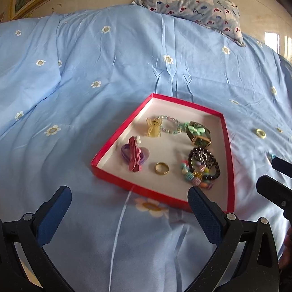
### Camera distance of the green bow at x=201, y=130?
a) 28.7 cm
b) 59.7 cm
a

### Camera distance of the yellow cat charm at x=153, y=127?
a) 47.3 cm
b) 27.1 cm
b

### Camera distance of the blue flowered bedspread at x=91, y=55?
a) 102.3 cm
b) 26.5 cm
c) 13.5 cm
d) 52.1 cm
d

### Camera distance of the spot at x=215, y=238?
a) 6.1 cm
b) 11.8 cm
a

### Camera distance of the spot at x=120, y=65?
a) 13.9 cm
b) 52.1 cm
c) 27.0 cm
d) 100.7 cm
b

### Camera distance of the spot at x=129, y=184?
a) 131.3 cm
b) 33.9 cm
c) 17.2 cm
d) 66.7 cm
c

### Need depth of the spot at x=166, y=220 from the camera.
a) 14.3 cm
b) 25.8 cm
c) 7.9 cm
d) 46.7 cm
a

